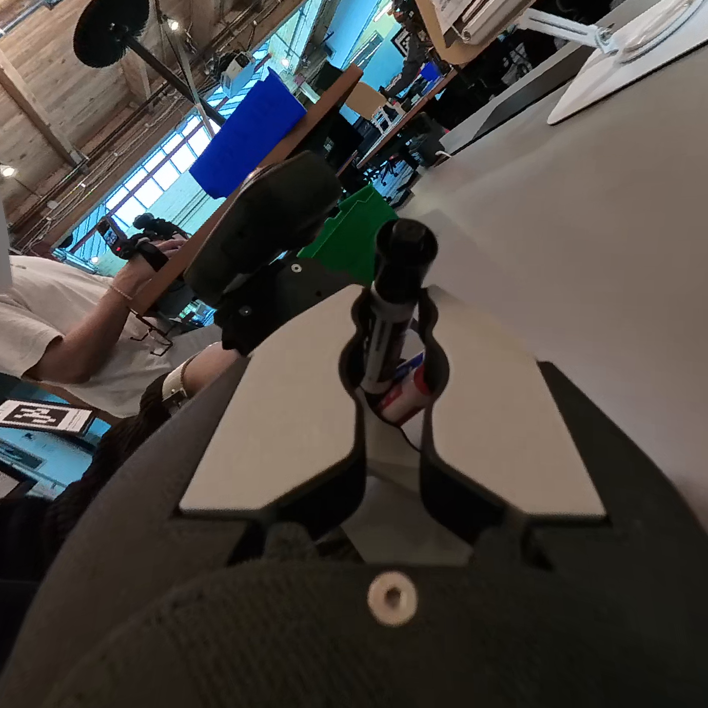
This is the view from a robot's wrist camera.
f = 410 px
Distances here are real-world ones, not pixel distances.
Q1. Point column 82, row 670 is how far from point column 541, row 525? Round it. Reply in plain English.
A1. The real-world distance between point column 541, row 525 and point column 82, row 670 is approximately 6 centimetres.

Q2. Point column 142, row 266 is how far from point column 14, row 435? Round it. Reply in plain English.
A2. The real-world distance between point column 14, row 435 and point column 142, row 266 is approximately 582 centimetres.

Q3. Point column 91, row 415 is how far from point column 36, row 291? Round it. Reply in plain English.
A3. The real-world distance between point column 36, row 291 and point column 91, row 415 is approximately 76 centimetres.

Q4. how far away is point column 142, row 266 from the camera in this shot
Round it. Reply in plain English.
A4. From where the picture was taken, point column 142, row 266 is about 90 centimetres away.

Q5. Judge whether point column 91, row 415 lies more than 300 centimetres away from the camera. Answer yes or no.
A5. no

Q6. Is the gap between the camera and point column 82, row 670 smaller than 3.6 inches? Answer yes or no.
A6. yes

